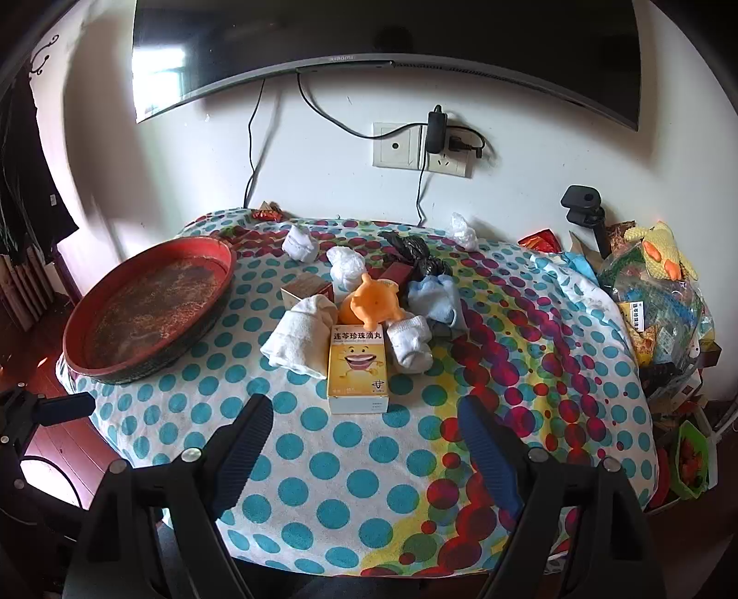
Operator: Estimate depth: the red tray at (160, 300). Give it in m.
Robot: 0.365 meters
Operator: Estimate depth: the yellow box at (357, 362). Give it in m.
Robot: 0.249 meters
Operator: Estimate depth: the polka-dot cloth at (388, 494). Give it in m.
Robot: 0.189 meters
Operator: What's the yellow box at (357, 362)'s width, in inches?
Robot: 2.0 inches
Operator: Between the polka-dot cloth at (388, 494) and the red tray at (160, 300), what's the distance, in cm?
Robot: 41.8 centimeters
